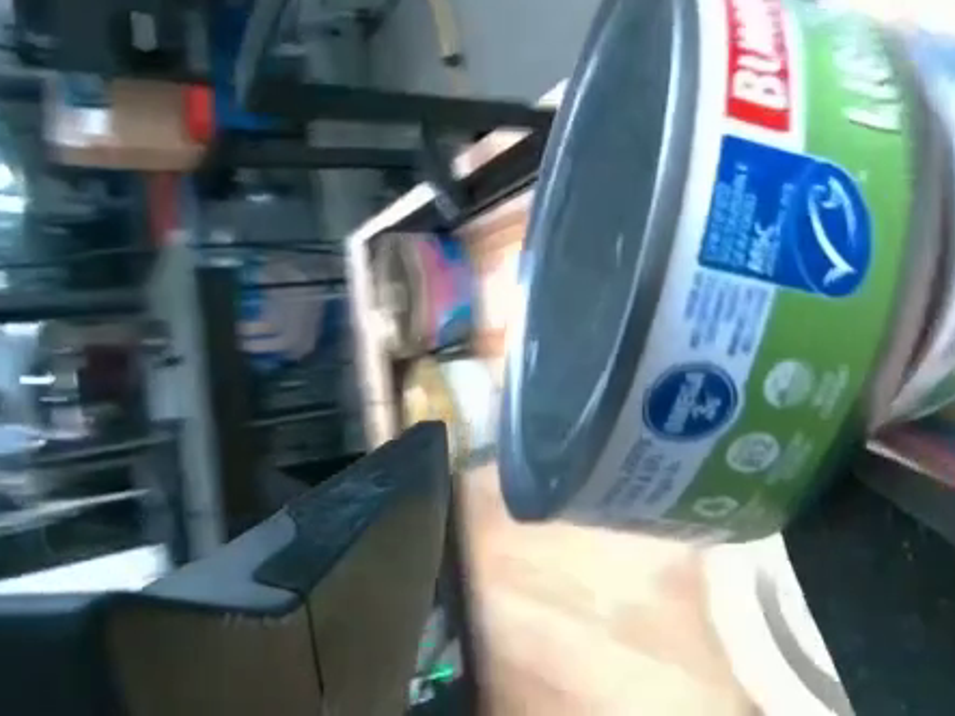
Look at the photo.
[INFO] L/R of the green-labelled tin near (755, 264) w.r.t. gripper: right
